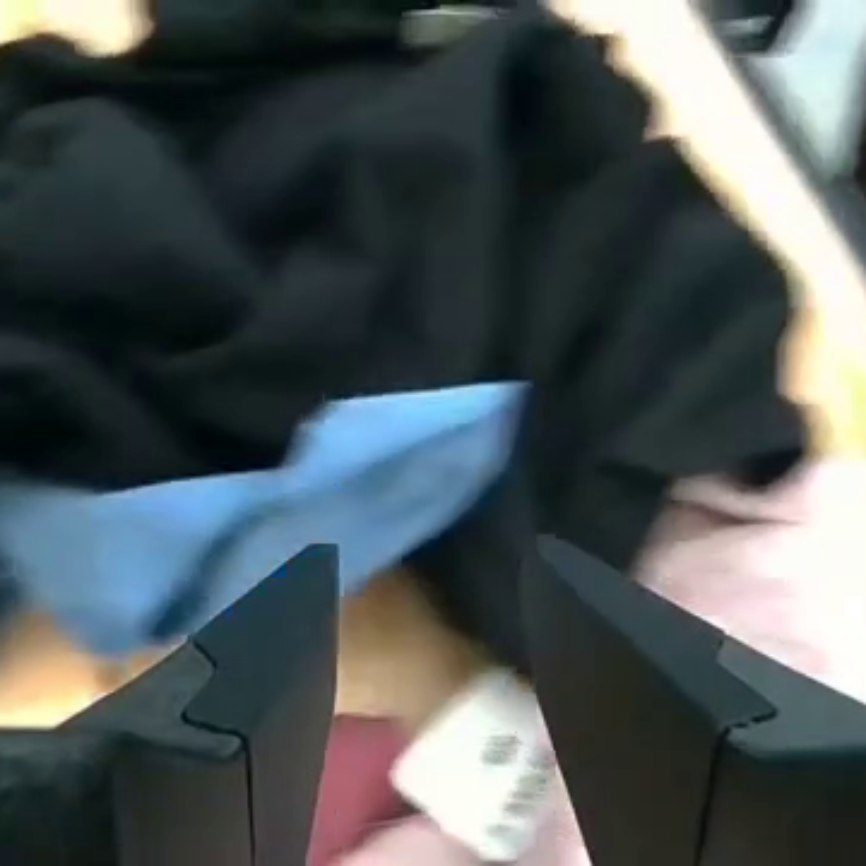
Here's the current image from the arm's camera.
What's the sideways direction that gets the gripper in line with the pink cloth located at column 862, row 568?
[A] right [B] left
A
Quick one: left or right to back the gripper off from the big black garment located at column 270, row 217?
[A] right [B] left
A
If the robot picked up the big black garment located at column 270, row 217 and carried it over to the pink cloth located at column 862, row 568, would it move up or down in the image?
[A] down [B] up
A
